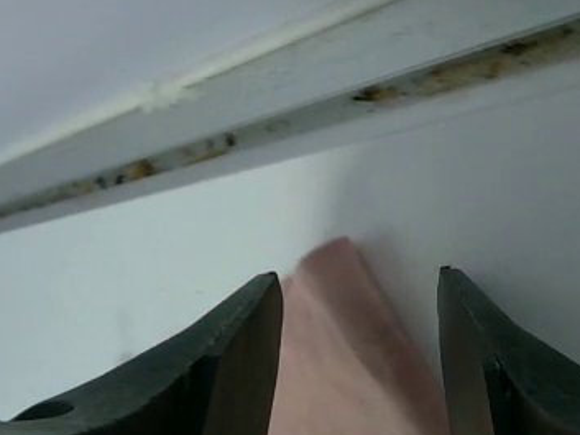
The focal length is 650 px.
Question: Which of these is closer to the viewer: the point at (32, 355) or the point at (166, 33)?
A: the point at (32, 355)
B: the point at (166, 33)
Answer: B

Question: How far is the point at (497, 380) from me, looking through this camera?
A: 5 centimeters
B: 8 centimeters
C: 13 centimeters
Answer: B

Question: Quick check: how far is the point at (166, 33) from the point at (32, 355)?
A: 20 centimeters
B: 38 centimeters
Answer: A

Question: Measure the point at (331, 4) to the point at (428, 429), straight line.
A: 8 centimeters
B: 11 centimeters
C: 16 centimeters
Answer: B

Question: From this vantage point, how far off is the point at (367, 166)?
A: 17 centimeters
B: 9 centimeters
Answer: A

Question: The point at (428, 429) is how far from the camera?
A: 31 centimeters
B: 16 centimeters
Answer: B

Question: Estimate the distance from the camera to the point at (336, 173).
A: 18 centimeters
B: 13 centimeters
Answer: A

Question: From where this photo was taken, how far away is the point at (331, 4)?
A: 36 centimeters
B: 17 centimeters
Answer: B

